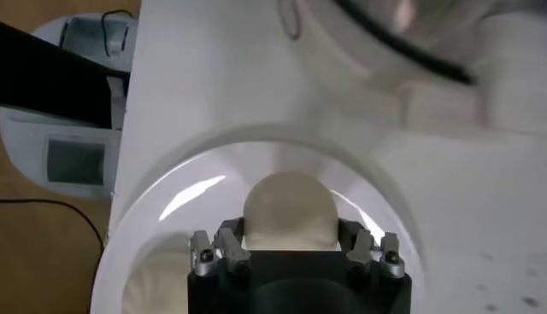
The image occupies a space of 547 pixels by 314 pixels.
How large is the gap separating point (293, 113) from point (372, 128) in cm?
8.7

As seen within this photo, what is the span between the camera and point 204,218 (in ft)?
0.950

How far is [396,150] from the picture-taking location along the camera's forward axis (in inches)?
11.89

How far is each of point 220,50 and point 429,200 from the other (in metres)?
0.281

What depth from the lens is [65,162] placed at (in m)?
0.826

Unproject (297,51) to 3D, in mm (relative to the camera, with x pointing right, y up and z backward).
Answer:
(22, 118, -309)

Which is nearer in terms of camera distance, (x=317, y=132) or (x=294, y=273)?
(x=294, y=273)

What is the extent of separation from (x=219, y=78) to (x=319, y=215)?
0.613 ft

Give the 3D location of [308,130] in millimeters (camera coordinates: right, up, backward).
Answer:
(34, 29, -303)

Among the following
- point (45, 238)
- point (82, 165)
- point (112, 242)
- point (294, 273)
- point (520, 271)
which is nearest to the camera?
point (294, 273)

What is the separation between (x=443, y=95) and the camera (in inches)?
12.02

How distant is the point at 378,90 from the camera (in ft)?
1.002

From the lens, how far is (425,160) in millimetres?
301

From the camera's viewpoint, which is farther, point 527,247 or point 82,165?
point 82,165

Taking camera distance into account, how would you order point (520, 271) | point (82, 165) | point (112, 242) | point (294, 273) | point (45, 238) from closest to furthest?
point (294, 273), point (112, 242), point (520, 271), point (82, 165), point (45, 238)

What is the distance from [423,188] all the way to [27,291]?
1399 mm

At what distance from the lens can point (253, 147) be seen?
0.275m

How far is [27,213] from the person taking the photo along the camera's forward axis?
1.060 metres

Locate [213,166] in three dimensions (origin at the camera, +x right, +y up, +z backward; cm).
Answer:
(-6.3, -0.9, -27.8)

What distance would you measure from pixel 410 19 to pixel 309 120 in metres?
0.159

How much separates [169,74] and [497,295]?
42.3 cm

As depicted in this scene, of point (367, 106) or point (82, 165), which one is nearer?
point (367, 106)

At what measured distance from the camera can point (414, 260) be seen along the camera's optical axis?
0.897 ft
